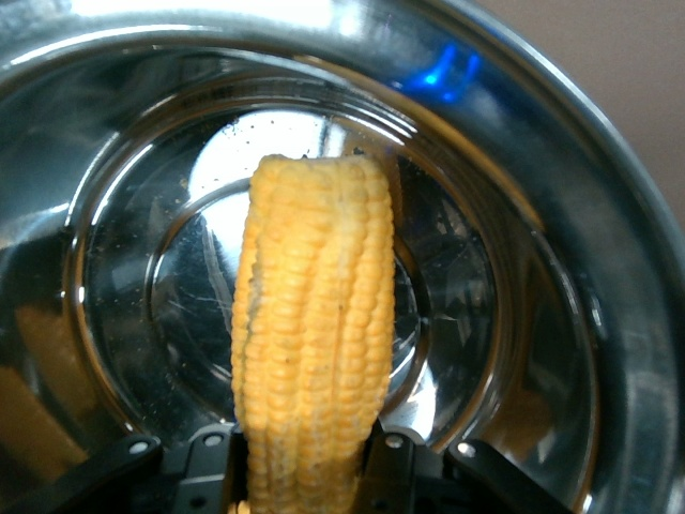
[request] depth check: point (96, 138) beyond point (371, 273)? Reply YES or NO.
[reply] YES
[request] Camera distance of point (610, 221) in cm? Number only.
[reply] 10.3
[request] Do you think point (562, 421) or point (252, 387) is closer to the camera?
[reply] point (252, 387)
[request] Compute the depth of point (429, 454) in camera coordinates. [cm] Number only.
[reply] 11.5
